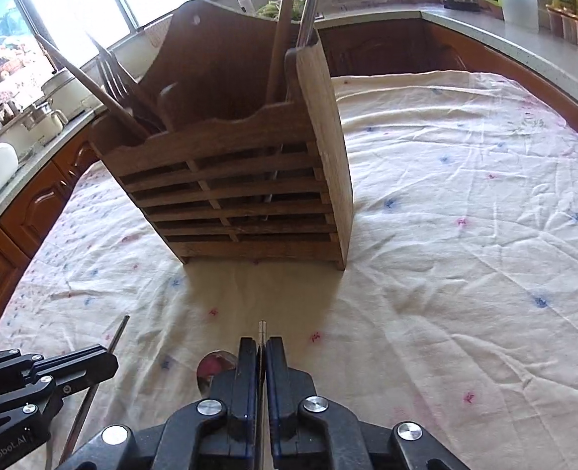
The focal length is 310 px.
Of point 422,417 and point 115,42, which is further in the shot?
point 115,42

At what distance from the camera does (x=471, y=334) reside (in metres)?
0.143

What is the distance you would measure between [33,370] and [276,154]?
18.9cm

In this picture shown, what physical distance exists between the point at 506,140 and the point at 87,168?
54.61 inches

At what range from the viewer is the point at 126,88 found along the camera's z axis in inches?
7.32

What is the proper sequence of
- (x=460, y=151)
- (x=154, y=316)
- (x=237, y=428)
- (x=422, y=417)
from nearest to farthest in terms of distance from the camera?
1. (x=237, y=428)
2. (x=422, y=417)
3. (x=154, y=316)
4. (x=460, y=151)

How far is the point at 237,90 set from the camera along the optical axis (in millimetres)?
178

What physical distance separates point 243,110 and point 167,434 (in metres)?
0.179

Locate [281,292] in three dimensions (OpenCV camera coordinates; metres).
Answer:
(-0.005, 0.037, 0.200)

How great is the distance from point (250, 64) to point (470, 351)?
0.678 ft

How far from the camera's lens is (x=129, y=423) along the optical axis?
15.2 cm

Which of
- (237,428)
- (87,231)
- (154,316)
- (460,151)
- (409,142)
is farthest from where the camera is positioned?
(87,231)

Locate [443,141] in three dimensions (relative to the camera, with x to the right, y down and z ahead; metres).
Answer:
(0.158, -0.097, 0.272)

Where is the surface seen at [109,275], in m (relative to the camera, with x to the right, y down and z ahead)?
(-0.179, 0.037, 0.267)

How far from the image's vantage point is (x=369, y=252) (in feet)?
0.672

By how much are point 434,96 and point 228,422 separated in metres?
0.403

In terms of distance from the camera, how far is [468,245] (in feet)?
0.602

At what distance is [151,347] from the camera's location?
0.632ft

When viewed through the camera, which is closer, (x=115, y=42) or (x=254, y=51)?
(x=254, y=51)

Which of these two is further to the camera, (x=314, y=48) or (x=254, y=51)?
(x=254, y=51)

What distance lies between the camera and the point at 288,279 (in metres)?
0.206

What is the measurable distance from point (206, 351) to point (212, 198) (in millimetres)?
97

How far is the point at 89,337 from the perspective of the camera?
0.214 metres
